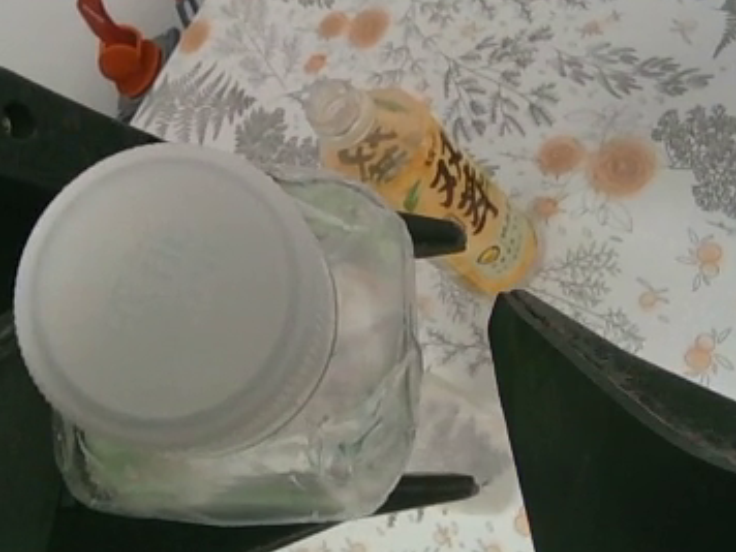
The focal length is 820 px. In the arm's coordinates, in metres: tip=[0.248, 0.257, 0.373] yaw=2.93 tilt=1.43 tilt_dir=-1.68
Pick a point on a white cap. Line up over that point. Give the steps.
White cap: at (176, 292)
Going straight down, the gripper lands at: (701, 537)
Error right in the picture ≈ 0.029 m (measured in the arm's xy plane; from this camera angle, the point appears left of the landing spot)
Error up in the picture ≈ -0.026 m (measured in the arm's xy plane; from this camera angle, the point appears above the landing spot)
Picture right, in the arm's axes = (cos(yaw), sin(yaw)) = (cos(2.93), sin(2.93)) = (-0.978, 0.210)
Picture up, in the arm's axes = (-sin(yaw), cos(yaw)) = (-0.210, -0.978)
Move = error right · picture right + error up · picture up = 0.029 · (-0.978, 0.210) + (-0.026) · (-0.210, -0.978) = (-0.023, 0.032) m
Target = tip + move = (0.248, 0.257) + (-0.023, 0.032) = (0.225, 0.289) m
Length of the move = √((-0.023)² + 0.032²) = 0.039 m
Lined up before the move (within 0.02 m)? 0.039 ≥ 0.02, so no
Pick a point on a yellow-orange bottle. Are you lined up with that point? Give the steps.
Yellow-orange bottle: at (383, 137)
Going straight down, the gripper lands at: (701, 537)
Error right in the picture ≈ -0.070 m
Error up in the picture ≈ 0.163 m
Picture right, in the arm's axes = (cos(yaw), sin(yaw)) = (cos(2.93), sin(2.93)) = (-0.978, 0.210)
Picture up, in the arm's axes = (-sin(yaw), cos(yaw)) = (-0.210, -0.978)
Move = error right · picture right + error up · picture up = -0.070 · (-0.978, 0.210) + 0.163 · (-0.210, -0.978) = (0.034, -0.174) m
Target = tip + move = (0.248, 0.257) + (0.034, -0.174) = (0.282, 0.083) m
Length of the move = √(0.034² + (-0.174)²) = 0.177 m
Lined up (within 0.02 m)? 0.177 ≥ 0.02, so no
